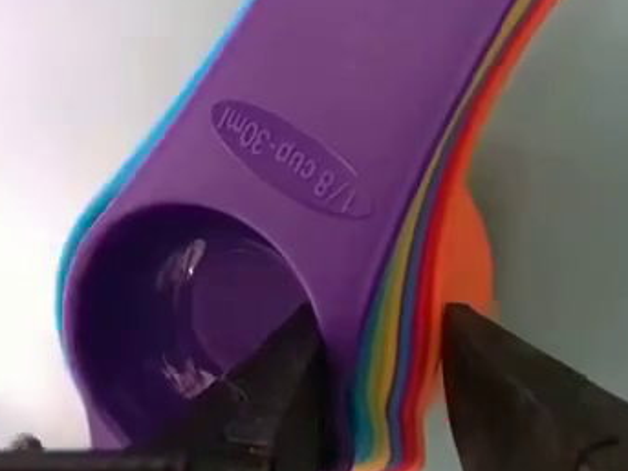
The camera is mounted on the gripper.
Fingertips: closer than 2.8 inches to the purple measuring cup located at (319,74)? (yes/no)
Yes.
